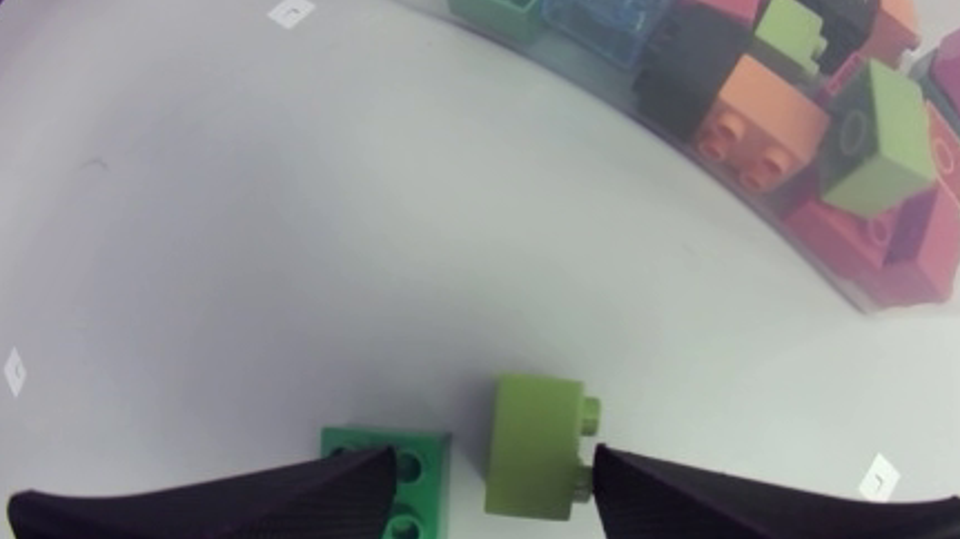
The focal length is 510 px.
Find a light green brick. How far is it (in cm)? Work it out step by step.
Position in the image: (537, 446)
Edges: (535, 517), (550, 377)
Apparent size = √((550 - 535)² + (517 - 377)²) = 141 px
Physical size ≈ 3.3 cm
Depth = focal length × physical size / apparent size = 510 × 3.3 / 141 = 11.9 cm
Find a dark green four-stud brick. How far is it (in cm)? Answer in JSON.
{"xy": [426, 502], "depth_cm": 11.6}
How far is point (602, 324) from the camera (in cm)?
14.2
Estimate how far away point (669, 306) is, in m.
0.14
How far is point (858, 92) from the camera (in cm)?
7.2
